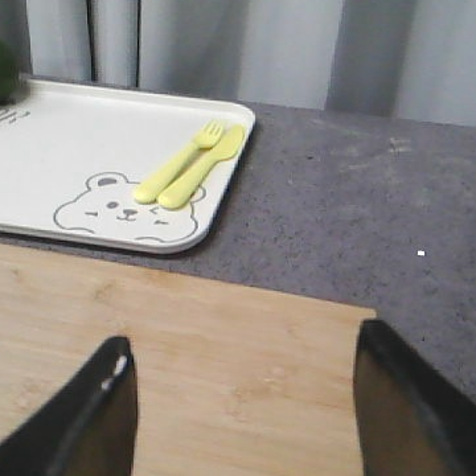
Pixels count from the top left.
How far is the wooden cutting board at (246, 439) beyond where the jaws currently end, along the gripper axis? Round it.
17 centimetres
